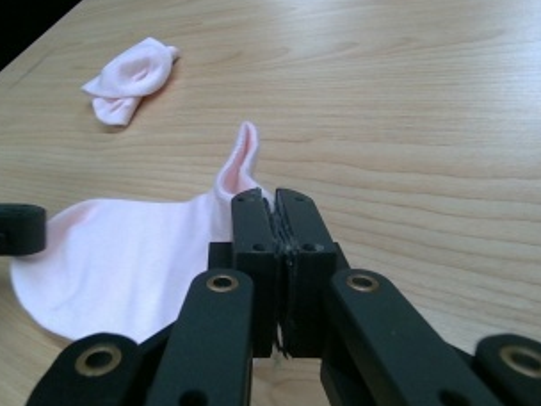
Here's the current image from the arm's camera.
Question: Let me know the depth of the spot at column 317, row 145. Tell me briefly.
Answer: Roughly 217 millimetres from the viewpoint.

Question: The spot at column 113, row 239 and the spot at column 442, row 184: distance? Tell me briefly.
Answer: 167 millimetres

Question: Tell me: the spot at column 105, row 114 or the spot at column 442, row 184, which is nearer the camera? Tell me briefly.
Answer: Closer: the spot at column 442, row 184

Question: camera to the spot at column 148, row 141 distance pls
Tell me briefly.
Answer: Depth: 269 millimetres.

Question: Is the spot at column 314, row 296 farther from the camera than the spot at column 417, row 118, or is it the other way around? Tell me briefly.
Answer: The spot at column 417, row 118.

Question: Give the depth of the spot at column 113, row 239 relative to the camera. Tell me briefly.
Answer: Approximately 206 millimetres.

